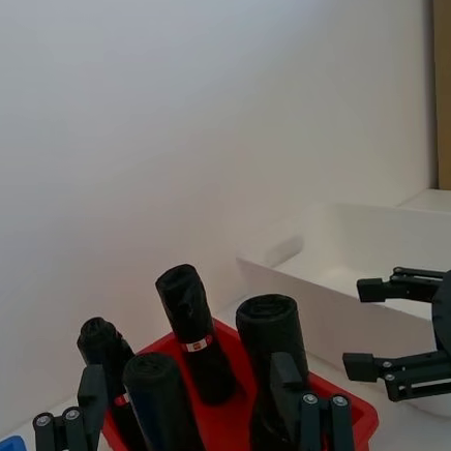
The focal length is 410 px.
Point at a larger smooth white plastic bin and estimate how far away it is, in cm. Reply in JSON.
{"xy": [310, 259], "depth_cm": 61.6}
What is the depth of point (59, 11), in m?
0.46
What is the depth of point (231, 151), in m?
0.60
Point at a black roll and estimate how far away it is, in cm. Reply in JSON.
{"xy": [154, 384], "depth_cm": 27.0}
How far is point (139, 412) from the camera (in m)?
0.28
